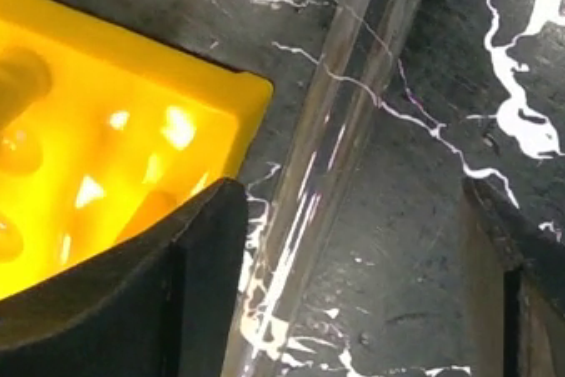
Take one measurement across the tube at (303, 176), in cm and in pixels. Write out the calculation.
Real size ≈ 1.9 cm
Opposite edges: (281, 169), (345, 191)
Size in the image = sqrt((345 - 281)^2 + (191 - 169)^2) = 68 px
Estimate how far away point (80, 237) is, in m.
0.201
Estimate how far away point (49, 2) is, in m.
0.184
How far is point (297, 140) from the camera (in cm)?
19.8
